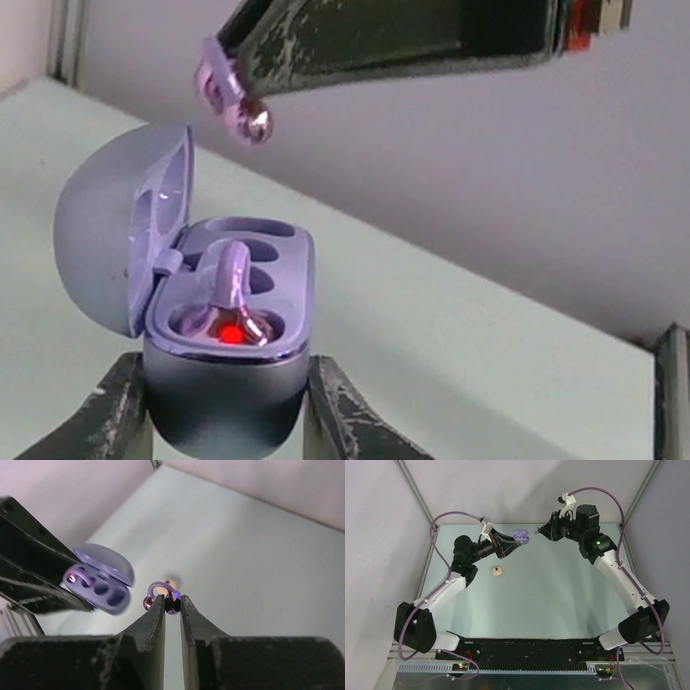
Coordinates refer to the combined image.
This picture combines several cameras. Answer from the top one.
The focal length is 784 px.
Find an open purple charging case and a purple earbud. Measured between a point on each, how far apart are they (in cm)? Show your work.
Open purple charging case: at (225, 404), depth: about 12.0 cm
Purple earbud: at (235, 97), depth: about 19.0 cm
Difference in the image plane: about 6.3 cm
Depth difference = 19.0 - 12.0 = 7.0 cm
Distance = sqrt(difference in the image plane^2 + depth difference^2) = sqrt(6.3^2 + 7.0^2) = 9.4 cm
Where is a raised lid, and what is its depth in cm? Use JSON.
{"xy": [120, 228], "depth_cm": 12.0}
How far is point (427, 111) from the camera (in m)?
0.784
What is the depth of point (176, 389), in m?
0.121
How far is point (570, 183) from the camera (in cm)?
76.5
